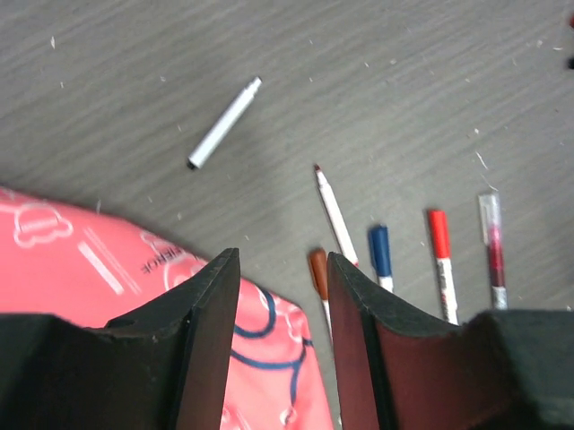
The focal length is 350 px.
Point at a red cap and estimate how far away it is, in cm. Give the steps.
Location: (437, 217)
Opposite edges: (436, 211), (443, 257)
Size in pixels = √((443 - 436)² + (257 - 211)²) = 47 px
Actual size ≈ 3.9 cm
Depth = focal length · actual size / size in pixels = 350 · 3.9 / 47 = 29.0 cm
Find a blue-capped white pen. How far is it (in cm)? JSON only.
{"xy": [378, 233], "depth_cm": 28.1}
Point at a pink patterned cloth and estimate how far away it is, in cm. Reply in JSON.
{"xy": [78, 264], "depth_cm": 23.5}
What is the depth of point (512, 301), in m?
0.317
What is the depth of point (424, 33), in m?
0.272
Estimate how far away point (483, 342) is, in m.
0.038
